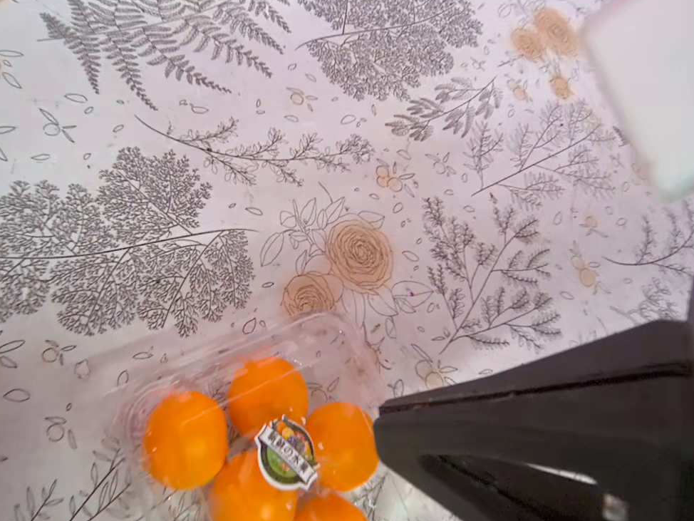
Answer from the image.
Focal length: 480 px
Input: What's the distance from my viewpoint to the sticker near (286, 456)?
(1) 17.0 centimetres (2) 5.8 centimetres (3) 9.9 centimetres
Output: (1)
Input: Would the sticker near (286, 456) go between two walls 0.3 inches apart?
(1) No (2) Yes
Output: (1)
